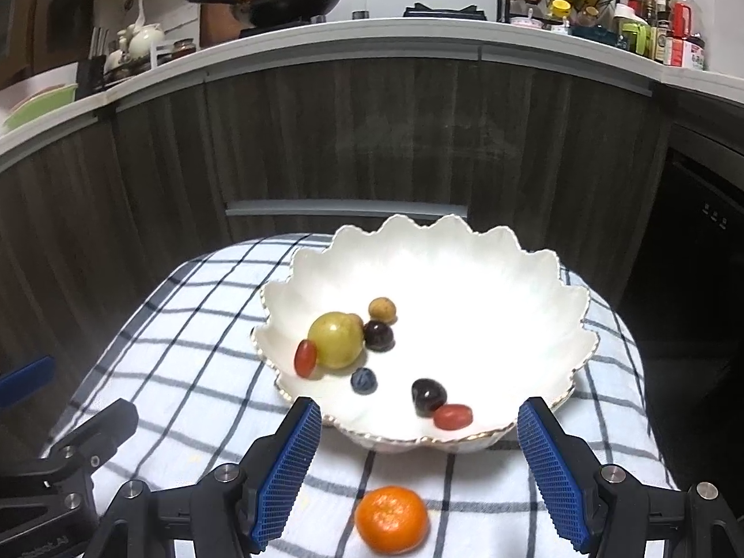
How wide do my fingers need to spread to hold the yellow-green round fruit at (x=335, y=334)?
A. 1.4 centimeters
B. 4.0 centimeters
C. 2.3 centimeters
B

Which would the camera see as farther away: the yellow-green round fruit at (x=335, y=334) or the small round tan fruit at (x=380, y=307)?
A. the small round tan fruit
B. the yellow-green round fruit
A

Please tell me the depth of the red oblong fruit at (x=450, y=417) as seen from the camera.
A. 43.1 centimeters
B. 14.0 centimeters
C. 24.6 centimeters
C

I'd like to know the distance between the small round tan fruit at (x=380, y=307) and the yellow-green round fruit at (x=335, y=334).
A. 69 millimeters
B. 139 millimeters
A

